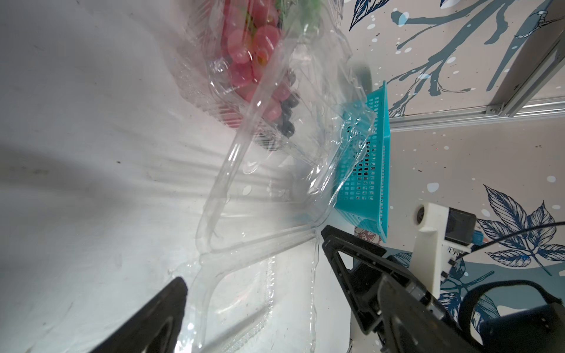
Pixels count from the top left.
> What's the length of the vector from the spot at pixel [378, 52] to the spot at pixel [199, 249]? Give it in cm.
56.2 centimetres
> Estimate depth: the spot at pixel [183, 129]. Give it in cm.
15.1 centimetres
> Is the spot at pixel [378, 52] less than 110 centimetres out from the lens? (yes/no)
Yes
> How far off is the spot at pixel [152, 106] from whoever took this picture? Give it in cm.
13.2 centimetres
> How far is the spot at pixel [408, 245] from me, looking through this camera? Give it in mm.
644 millimetres
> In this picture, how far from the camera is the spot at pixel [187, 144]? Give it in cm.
15.3 centimetres
